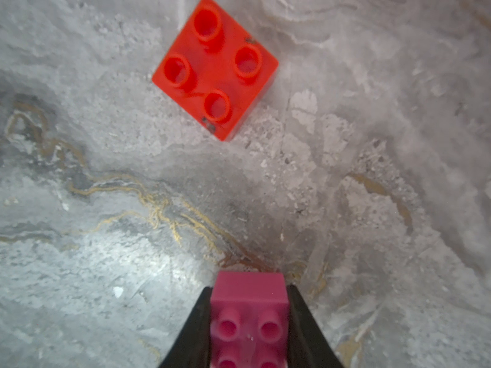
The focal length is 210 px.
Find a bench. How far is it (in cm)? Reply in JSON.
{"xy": [96, 255], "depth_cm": 10.3}
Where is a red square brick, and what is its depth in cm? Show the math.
Location: (215, 68)
Edges: (182, 107), (247, 32)
Apparent size = √((247 − 182)² + (107 − 32)²) = 99 px
Real size ≈ 3.3 cm
Depth = focal length × real size ÷ apparent size = 210 × 3.3 ÷ 99 = 7.0 cm
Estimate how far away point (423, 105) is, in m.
0.089
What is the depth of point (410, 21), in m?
0.084
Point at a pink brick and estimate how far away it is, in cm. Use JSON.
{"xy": [248, 305], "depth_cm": 7.4}
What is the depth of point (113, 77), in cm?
9.1
